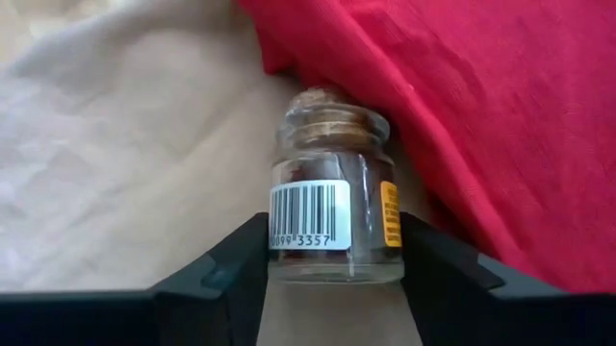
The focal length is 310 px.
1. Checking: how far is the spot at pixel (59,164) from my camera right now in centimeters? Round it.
Approximately 15 cm
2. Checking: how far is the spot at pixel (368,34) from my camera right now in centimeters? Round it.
Approximately 8 cm
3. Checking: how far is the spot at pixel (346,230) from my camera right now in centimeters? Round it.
Approximately 8 cm
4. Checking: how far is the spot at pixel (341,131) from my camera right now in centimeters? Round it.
Approximately 9 cm
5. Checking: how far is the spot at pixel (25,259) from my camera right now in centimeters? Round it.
Approximately 14 cm
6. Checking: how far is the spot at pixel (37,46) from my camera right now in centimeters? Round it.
Approximately 17 cm
